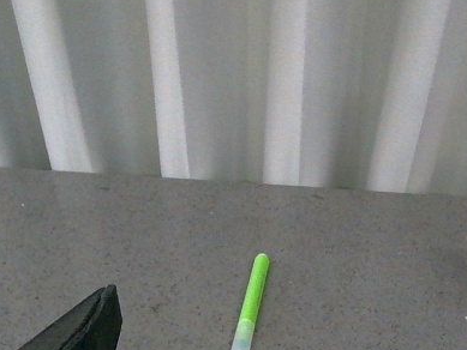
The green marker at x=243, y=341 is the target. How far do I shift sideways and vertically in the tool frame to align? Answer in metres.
0.027 m to the left / 0.237 m down.
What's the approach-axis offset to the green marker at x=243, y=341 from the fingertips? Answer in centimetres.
22.2 cm.
